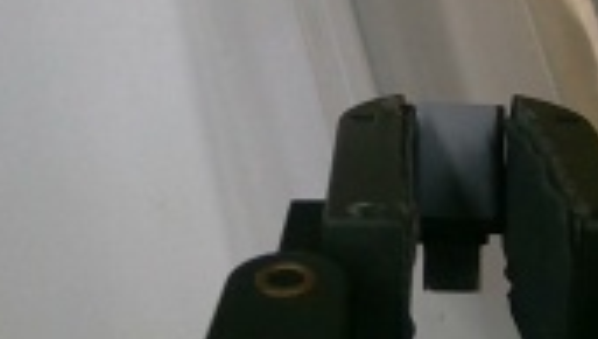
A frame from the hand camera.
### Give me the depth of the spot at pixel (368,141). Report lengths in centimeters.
approx. 9 centimeters

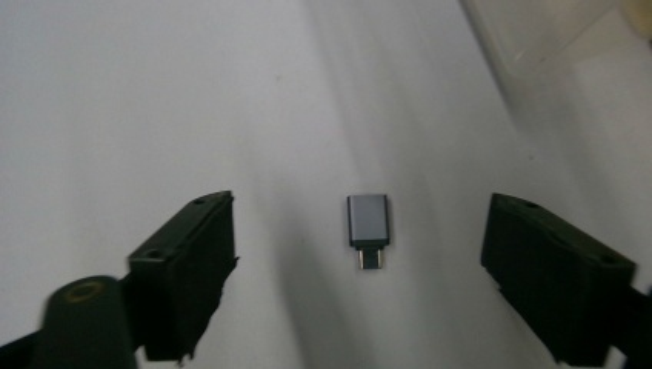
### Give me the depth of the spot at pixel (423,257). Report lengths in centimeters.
approx. 12 centimeters

